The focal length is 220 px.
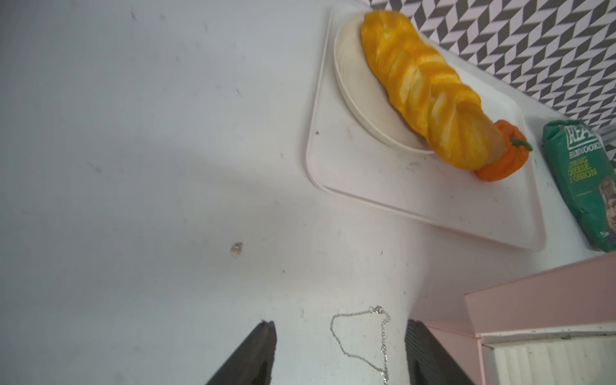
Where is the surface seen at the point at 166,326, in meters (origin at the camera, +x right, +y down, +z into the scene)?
(-0.112, 0.086, 0.156)

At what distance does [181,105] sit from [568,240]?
0.61 meters

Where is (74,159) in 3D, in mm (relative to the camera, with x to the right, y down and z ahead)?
(-188, -29, 164)

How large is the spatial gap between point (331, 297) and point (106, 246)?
182mm

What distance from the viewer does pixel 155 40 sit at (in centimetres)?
21.5

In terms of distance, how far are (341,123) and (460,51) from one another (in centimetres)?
32.8

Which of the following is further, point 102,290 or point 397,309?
point 397,309

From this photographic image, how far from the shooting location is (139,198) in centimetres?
17.2

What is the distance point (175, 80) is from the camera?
0.687 feet

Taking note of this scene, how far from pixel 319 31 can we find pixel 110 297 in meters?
0.35

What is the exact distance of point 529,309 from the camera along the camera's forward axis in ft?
0.45

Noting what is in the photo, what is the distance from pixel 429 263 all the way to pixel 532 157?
36.2 centimetres

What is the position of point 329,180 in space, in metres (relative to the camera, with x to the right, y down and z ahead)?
(0.011, -0.021, 0.235)

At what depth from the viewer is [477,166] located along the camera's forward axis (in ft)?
0.85

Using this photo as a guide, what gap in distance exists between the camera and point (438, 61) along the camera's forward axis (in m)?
0.27

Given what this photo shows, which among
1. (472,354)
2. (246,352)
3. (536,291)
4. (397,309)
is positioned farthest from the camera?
(397,309)

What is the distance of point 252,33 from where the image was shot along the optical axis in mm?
258

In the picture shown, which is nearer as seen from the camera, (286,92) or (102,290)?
(102,290)

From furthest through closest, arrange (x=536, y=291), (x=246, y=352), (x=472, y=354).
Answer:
(x=472, y=354) → (x=536, y=291) → (x=246, y=352)

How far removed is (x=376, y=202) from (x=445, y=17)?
0.34 m

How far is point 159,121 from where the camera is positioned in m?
0.19

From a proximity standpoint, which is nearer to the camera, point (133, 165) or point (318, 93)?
point (133, 165)

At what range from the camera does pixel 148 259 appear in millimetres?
163
